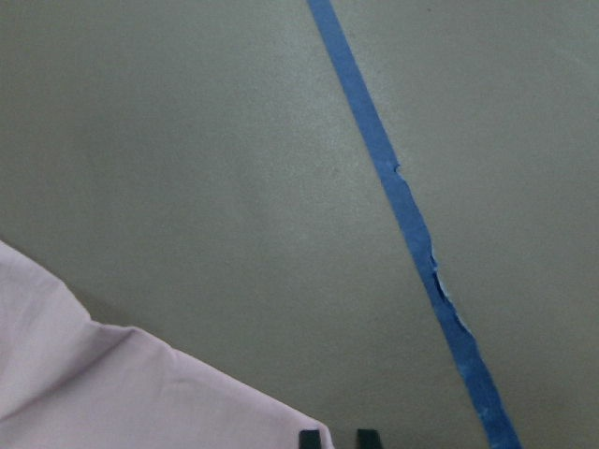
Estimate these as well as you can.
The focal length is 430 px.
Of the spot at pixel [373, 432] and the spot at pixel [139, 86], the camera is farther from the spot at pixel [139, 86].
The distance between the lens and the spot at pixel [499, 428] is 0.151 m.
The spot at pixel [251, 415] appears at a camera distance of 0.159 m.
